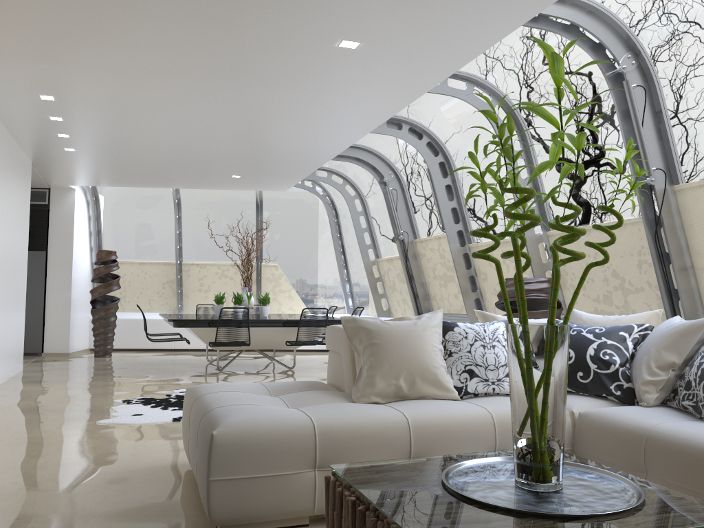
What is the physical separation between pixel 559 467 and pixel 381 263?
8545 millimetres

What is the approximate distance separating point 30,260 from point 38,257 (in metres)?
0.13

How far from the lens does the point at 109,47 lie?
4.61 metres

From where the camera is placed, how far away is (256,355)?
11.1 metres

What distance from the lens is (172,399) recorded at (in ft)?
19.8

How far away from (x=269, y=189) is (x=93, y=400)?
5.30 m

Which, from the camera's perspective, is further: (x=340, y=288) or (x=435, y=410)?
(x=340, y=288)

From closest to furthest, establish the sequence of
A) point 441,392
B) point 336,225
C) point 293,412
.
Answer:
point 293,412 → point 441,392 → point 336,225

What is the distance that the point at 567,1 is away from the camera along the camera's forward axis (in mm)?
4485

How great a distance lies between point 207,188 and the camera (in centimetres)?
1041

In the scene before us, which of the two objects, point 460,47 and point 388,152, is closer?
point 460,47

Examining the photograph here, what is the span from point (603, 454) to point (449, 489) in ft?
4.55

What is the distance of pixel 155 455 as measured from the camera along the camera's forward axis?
12.9 feet

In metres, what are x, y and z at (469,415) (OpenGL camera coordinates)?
(0.58, -0.74, -2.98)

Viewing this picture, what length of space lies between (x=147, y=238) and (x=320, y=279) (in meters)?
3.45

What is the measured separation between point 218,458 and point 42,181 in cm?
895

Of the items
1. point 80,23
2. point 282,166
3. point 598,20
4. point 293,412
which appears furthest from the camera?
point 282,166

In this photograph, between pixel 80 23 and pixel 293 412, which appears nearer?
pixel 293 412

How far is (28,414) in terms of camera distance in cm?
522

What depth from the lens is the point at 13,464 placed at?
3.68 m

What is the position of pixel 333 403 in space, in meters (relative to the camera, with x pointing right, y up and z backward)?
(-0.10, -0.73, -3.19)

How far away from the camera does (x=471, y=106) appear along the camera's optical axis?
260 inches

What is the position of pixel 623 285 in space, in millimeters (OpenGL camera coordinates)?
(2422, -193, -5444)
